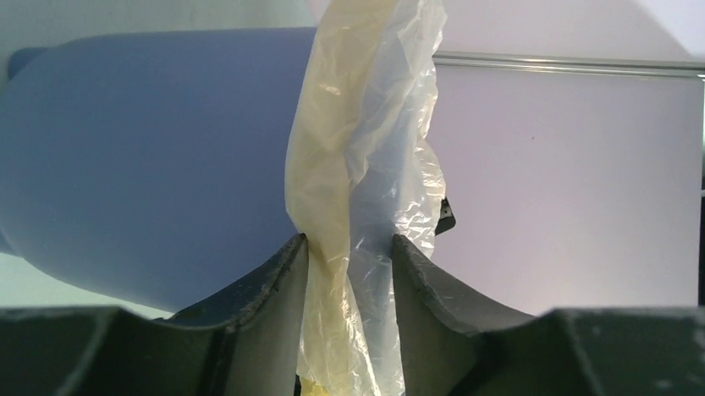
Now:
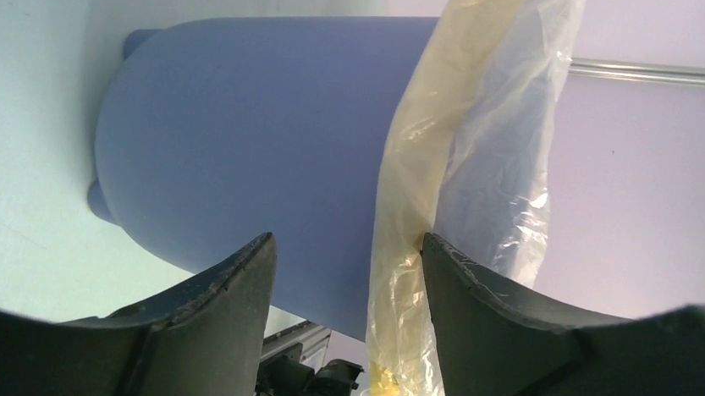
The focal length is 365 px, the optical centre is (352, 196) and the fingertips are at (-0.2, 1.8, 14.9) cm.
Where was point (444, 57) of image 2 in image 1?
[323, 82]
